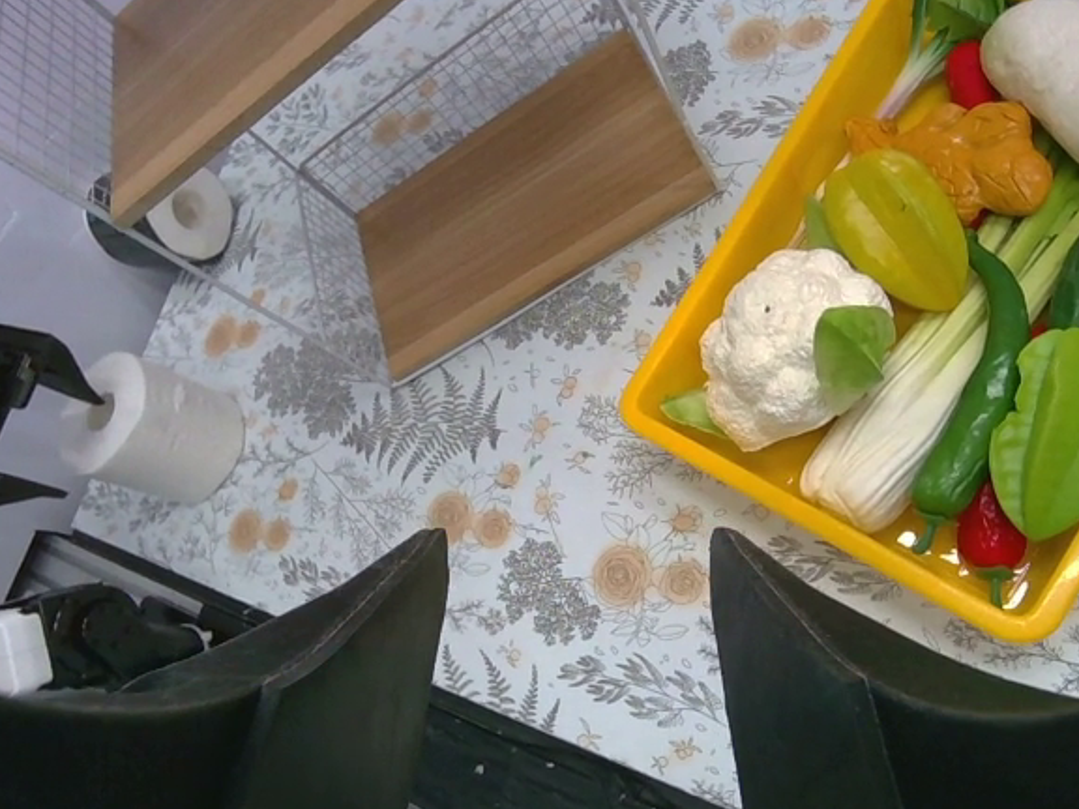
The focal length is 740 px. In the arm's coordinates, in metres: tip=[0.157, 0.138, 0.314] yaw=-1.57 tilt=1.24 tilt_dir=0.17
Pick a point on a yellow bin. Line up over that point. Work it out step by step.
Yellow bin: pixel (858, 77)
Where the gripper would land: (822, 649)
Error right in the image ≈ 0.063 m
Error up in the image ≈ 0.335 m
Image right, in the arm's axes = (cos(yaw), sin(yaw)) = (cos(-1.57), sin(-1.57)) = (0.001, -1.000)
Image up, in the arm's axes = (-sin(yaw), cos(yaw)) = (1.000, 0.001)
Move = error right * image right + error up * image up = 0.063 * (0.001, -1.000) + 0.335 * (1.000, 0.001) = (0.335, -0.063) m
Goal = tip + move = (0.157, 0.138) + (0.335, -0.063) = (0.492, 0.075) m
Distance to move = sqrt(0.335^2 + (-0.063)^2) = 0.341 m
Lined up to begin with (within 0.02 m)? 0.341 >= 0.02, so no
